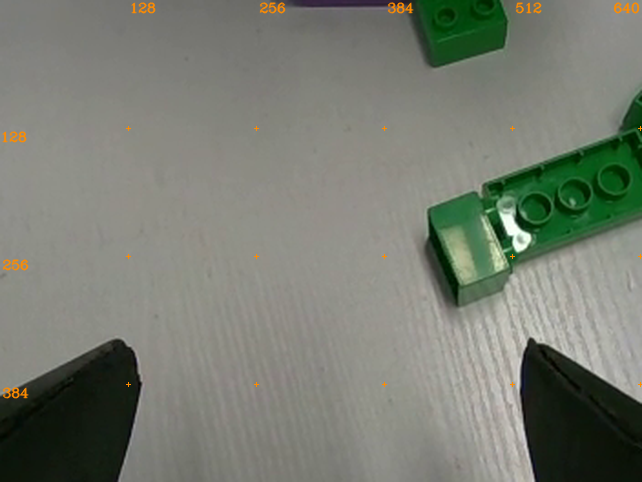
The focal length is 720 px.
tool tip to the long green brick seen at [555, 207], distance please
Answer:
15.8 cm.
